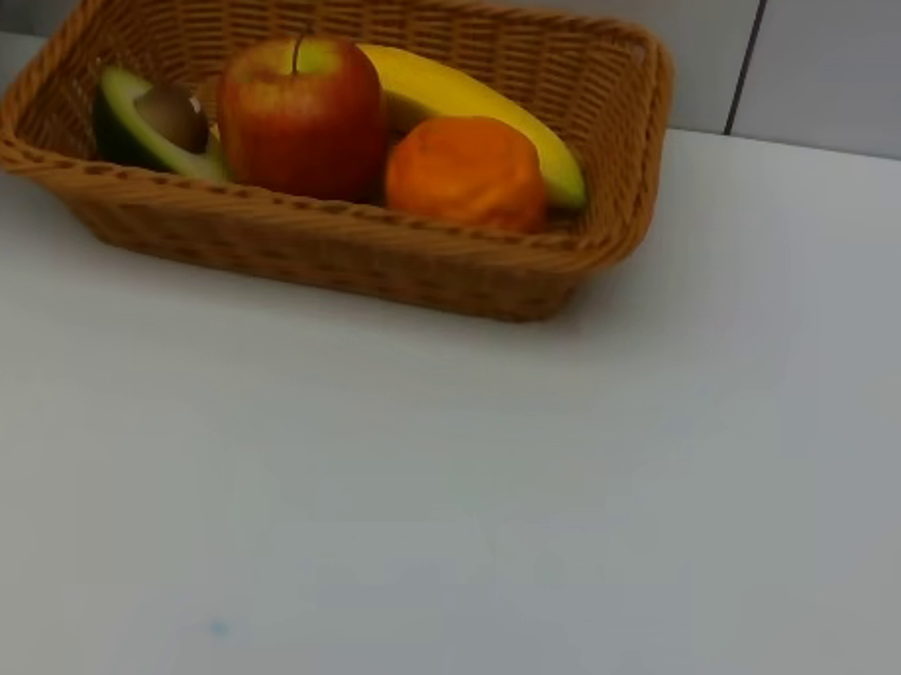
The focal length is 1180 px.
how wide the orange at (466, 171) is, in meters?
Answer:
Roughly 0.070 m
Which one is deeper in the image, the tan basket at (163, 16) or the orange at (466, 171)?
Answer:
The tan basket
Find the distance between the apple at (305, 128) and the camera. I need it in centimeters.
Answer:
Roughly 52.7 cm
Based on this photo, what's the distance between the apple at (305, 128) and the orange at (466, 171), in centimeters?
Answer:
Roughly 7.4 cm
